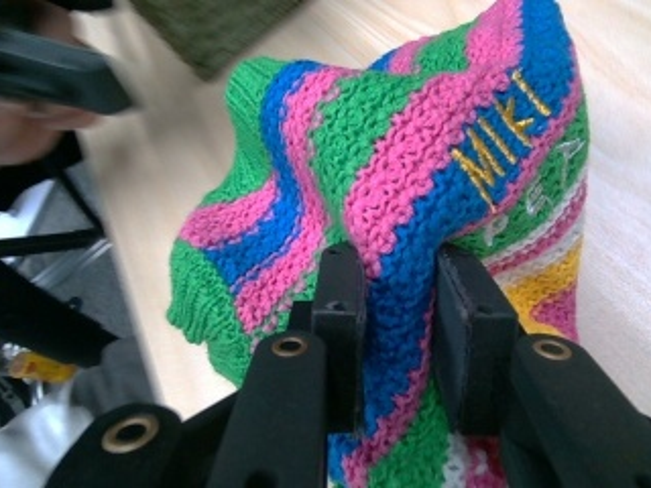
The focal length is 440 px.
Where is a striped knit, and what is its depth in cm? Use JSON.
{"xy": [407, 155], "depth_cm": 8.7}
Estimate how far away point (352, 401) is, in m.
0.073
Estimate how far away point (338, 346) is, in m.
0.071
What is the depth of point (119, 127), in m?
0.331
